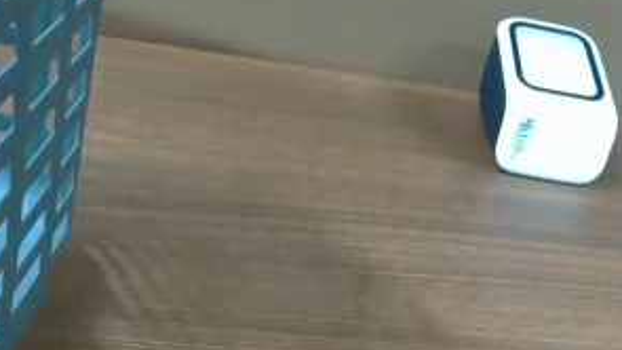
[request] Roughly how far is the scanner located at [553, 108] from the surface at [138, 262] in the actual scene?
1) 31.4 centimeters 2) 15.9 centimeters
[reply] 1)
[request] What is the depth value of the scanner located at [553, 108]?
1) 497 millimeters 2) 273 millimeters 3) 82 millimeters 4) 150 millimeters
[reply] 1)
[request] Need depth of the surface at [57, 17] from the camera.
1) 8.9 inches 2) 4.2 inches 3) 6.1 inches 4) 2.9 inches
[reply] 1)
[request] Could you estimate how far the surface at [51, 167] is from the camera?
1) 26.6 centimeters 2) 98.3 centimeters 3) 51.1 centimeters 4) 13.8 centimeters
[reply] 1)
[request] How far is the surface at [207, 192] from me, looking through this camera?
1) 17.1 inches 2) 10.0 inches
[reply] 1)
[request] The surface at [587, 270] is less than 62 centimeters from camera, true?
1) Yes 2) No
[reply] 1)
